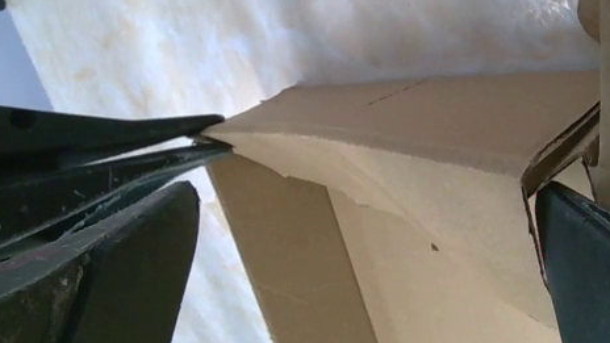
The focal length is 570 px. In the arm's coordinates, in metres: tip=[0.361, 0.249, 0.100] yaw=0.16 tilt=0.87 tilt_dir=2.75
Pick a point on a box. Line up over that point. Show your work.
Box: at (379, 182)
Going straight down, the gripper lands at: (409, 171)
Offset right in the picture ≈ -0.019 m
Offset up in the picture ≈ -0.015 m
Picture right, in the arm's axes = (cos(yaw), sin(yaw)) = (cos(0.16), sin(0.16)) = (0.987, 0.159)
Picture up, in the arm's axes = (-sin(yaw), cos(yaw)) = (-0.159, 0.987)
Move = offset right × picture right + offset up × picture up = -0.019 × (0.987, 0.159) + (-0.015) × (-0.159, 0.987) = (-0.016, -0.018) m
Target = tip + move = (0.361, 0.249) + (-0.016, -0.018) = (0.345, 0.231) m
Length of the move = √((-0.016)² + (-0.018)²) = 0.024 m
Already lined up (within 0.02 m)? 0.024 ≥ 0.02, so no
